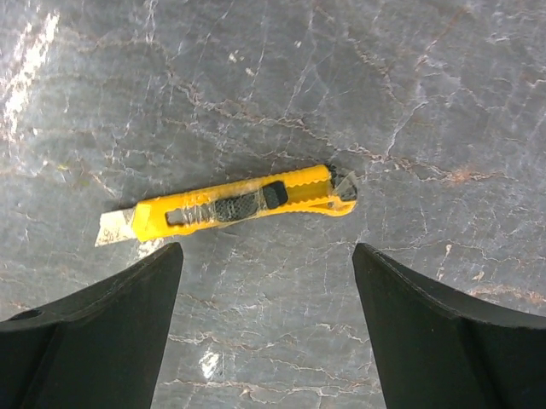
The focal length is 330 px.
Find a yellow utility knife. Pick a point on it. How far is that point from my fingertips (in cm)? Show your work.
Where the fingertips would meet: at (267, 252), depth ≈ 14.9 cm
Yellow utility knife: at (322, 189), depth ≈ 19.5 cm
Ahead = object depth − fingertip depth = 19.5 − 14.9 = 4.6 cm
Right of the fingertips ≈ 3.2 cm
Down from the fingertips ≈ -3.0 cm
Distance = √(ahead² + right² + down²) = √(4.6² + 3.2² + (-3.0)²) = 6.4 cm
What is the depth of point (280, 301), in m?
0.228
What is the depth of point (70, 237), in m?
0.178
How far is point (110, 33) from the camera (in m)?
0.150
